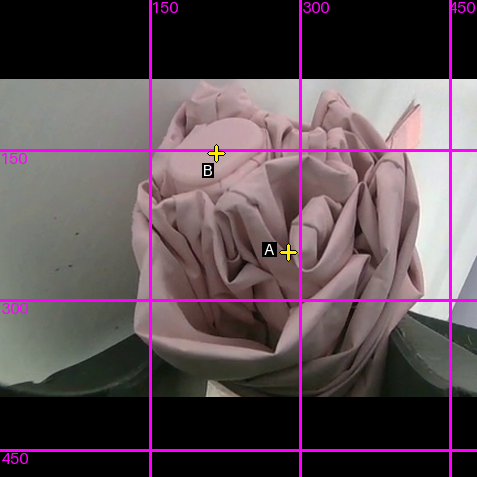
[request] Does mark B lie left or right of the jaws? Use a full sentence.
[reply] Relative to the gripper, mark B is on the left.
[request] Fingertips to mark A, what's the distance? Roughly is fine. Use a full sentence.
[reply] From the fingertips, the distance to mark A comes to 6 cm.
